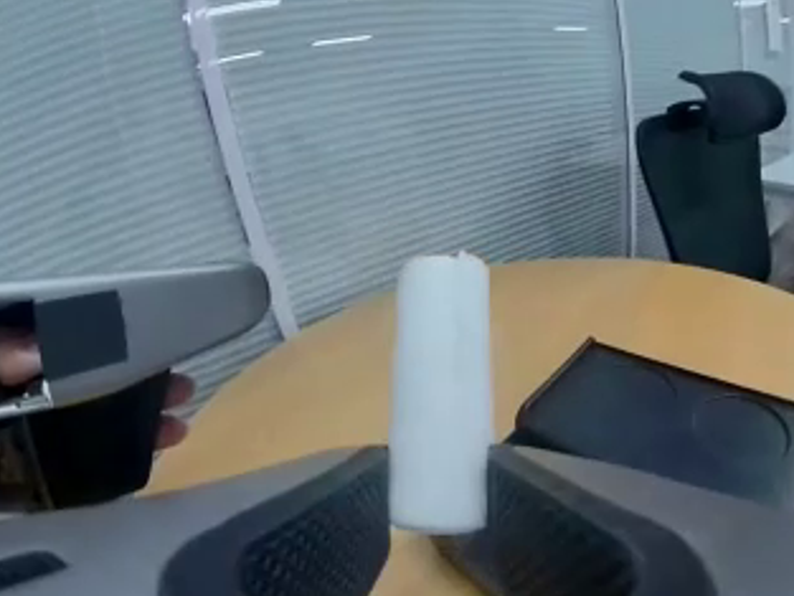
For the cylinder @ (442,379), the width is 31 mm.
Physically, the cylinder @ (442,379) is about 90 mm in length.
